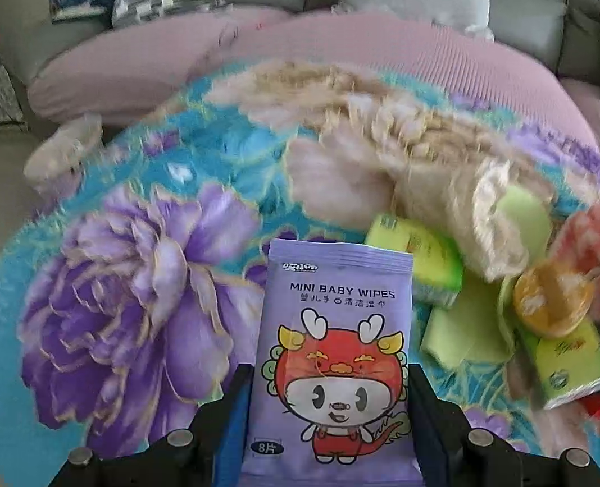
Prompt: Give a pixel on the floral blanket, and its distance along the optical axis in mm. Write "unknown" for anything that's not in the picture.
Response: (114,292), 204mm

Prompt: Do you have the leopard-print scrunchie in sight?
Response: no

